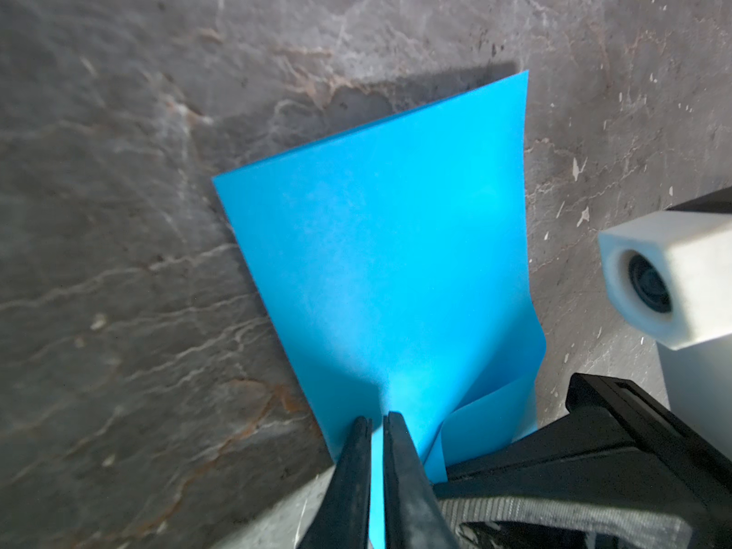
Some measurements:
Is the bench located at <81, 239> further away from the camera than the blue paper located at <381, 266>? No
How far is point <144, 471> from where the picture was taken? 6.9 cm
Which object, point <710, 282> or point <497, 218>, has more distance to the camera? Point <497, 218>
